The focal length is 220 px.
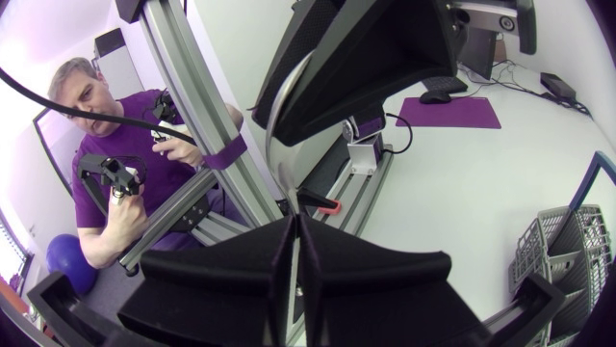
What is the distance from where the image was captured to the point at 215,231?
0.446 meters

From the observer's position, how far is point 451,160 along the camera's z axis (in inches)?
16.42

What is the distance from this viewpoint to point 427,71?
0.248 feet

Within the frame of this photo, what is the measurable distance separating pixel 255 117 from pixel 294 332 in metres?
0.280

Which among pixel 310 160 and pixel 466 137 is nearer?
pixel 466 137

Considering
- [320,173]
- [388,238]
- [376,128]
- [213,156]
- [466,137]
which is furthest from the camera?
[320,173]

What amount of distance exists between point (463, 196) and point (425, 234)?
119 mm

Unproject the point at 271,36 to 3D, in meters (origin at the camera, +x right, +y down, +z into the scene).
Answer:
(-0.190, -0.886, 1.347)

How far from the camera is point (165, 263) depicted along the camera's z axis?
0.036 meters

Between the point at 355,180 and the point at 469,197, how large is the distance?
239 millimetres

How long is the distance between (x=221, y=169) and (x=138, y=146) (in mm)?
601

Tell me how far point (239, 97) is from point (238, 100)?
1.9 cm

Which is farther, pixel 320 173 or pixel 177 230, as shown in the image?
pixel 320 173

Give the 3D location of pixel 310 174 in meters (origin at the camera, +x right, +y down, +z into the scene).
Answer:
(0.095, 0.104, 1.828)

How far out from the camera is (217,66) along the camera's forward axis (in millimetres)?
1154

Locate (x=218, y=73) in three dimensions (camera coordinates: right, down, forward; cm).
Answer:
(-49.1, -53.7, 118.6)

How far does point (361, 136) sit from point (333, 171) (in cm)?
134.8

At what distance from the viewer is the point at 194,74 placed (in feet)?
0.485

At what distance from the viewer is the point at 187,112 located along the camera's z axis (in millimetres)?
157

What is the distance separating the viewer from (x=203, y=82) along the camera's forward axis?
0.153 m

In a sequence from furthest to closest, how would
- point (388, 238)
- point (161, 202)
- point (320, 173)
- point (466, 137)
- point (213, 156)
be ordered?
point (320, 173) > point (161, 202) > point (466, 137) > point (388, 238) > point (213, 156)

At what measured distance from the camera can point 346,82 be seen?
82 mm

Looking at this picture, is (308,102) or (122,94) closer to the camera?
(308,102)
